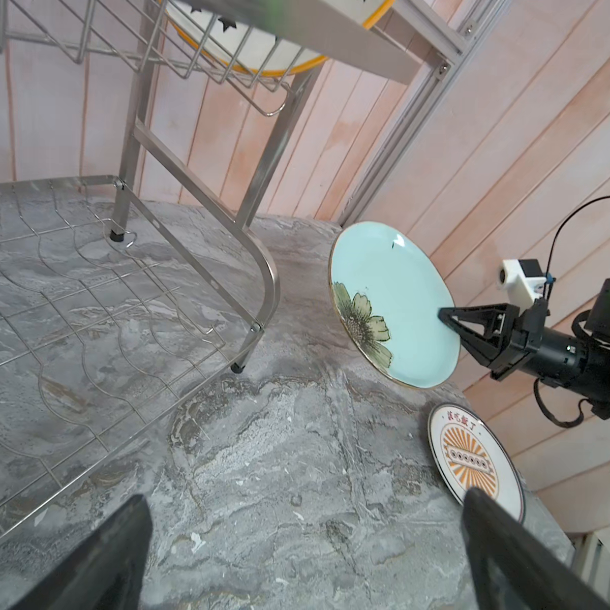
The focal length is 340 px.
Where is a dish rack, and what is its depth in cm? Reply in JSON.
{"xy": [29, 282], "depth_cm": 34.8}
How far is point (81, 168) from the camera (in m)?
0.447
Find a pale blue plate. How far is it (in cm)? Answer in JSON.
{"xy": [388, 291], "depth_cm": 42.0}
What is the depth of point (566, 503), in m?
0.575
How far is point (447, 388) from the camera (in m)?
0.602
